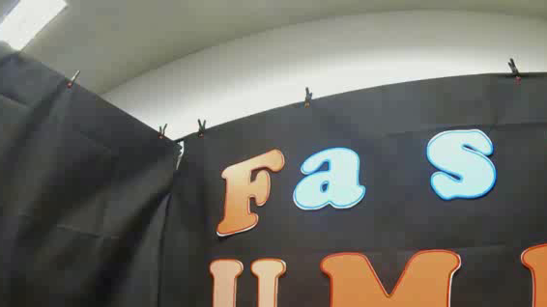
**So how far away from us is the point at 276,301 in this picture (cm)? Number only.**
83.4

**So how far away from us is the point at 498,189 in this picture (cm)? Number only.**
67.8

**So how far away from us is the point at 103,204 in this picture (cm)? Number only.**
113.1

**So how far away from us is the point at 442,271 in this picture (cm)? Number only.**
63.6

